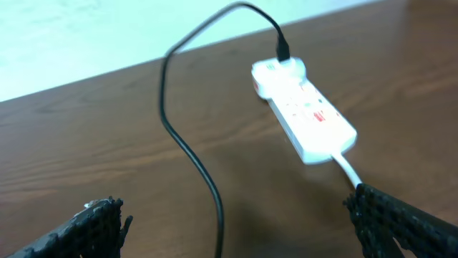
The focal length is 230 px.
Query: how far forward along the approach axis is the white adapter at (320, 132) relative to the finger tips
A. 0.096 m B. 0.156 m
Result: B.
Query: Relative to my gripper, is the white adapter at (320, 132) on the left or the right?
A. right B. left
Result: A.
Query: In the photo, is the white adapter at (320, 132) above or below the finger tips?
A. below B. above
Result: B.
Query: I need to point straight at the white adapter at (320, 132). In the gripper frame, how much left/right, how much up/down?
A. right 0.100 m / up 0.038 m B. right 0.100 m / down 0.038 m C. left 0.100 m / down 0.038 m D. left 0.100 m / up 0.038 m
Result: B.
